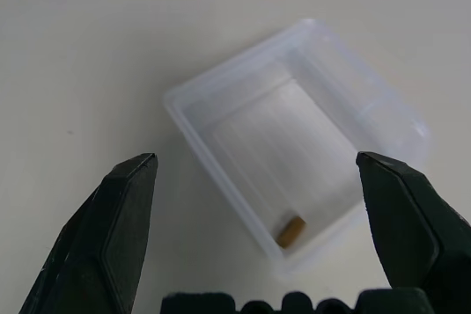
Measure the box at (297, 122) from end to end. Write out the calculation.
Physical size ≈ 12.7 cm
Endpoints: (246, 50), (357, 205)
Size in the image = √((357 − 246)² + (205 − 50)²) = 191 px
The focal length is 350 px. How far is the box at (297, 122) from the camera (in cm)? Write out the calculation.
Distance = focal length × physical size ÷ size in the image = 350 × 12.7 ÷ 191 = 23.3 cm
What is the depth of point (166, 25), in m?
0.259
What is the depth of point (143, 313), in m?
0.171
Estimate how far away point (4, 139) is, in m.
0.212
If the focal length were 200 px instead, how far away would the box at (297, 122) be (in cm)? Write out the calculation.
Distance = focal length × physical size ÷ size in the image = 200 × 12.7 ÷ 191 = 13.3 cm
